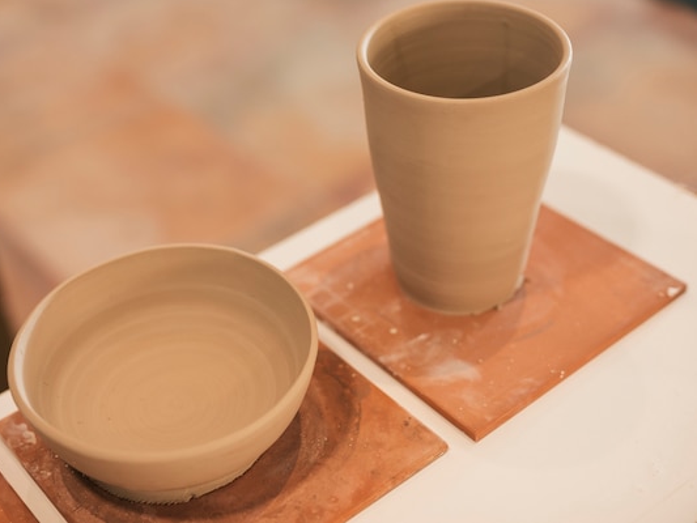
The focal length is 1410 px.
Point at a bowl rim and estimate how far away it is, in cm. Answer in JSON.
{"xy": [166, 453], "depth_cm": 54.3}
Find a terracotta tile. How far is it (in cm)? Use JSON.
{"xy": [489, 341], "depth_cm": 65.3}
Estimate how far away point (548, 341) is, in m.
0.649
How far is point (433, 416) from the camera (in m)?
0.626
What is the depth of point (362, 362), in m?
0.653
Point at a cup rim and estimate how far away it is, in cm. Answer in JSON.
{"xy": [453, 3], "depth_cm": 65.7}
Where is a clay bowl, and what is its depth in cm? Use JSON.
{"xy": [165, 368], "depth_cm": 62.8}
